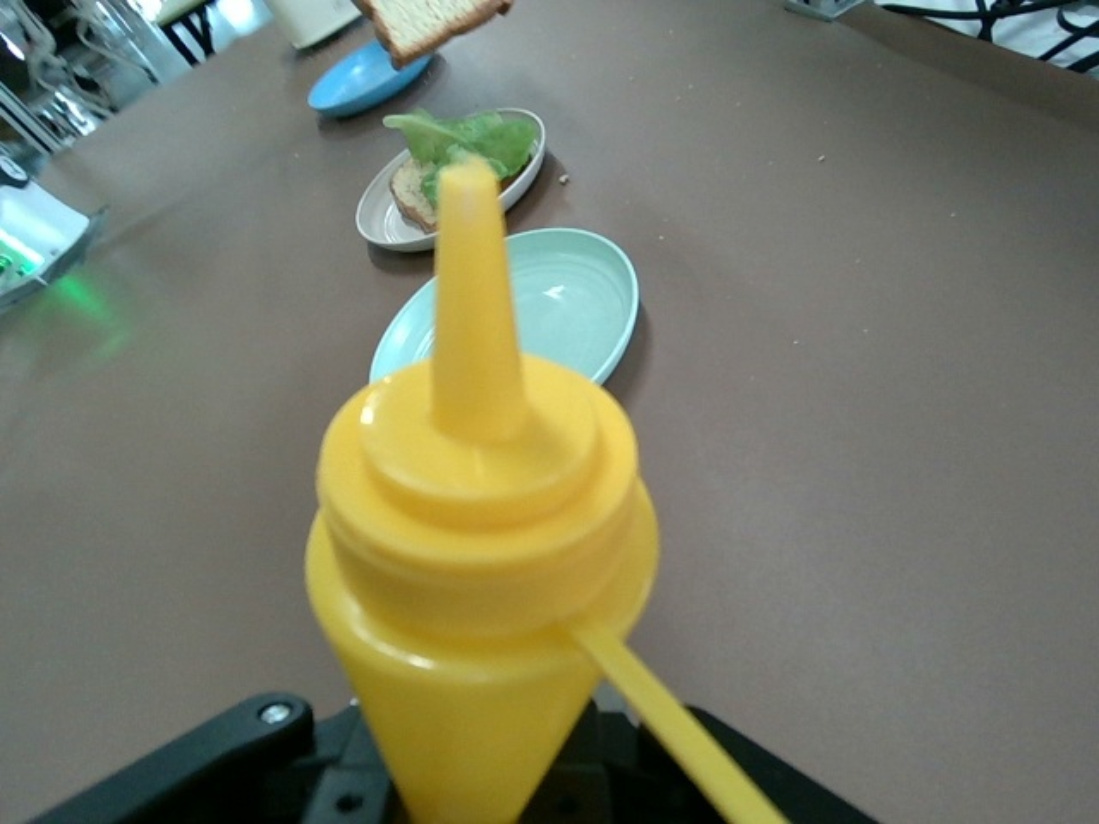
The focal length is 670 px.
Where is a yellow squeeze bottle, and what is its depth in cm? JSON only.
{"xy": [483, 553], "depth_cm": 6.8}
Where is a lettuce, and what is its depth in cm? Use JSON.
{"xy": [502, 141], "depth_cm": 58.2}
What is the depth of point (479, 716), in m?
0.077
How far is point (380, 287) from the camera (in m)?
0.594
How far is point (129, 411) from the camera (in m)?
0.633
